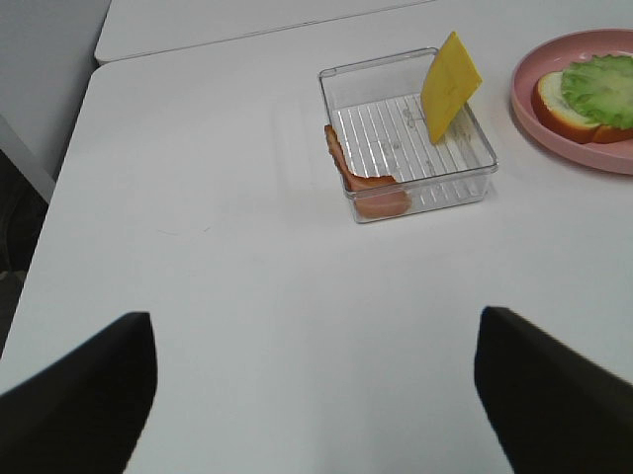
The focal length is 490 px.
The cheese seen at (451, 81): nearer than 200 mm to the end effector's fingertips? No.
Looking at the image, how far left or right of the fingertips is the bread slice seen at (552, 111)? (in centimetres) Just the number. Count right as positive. +23.5
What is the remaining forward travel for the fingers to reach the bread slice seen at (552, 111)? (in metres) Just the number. 0.376
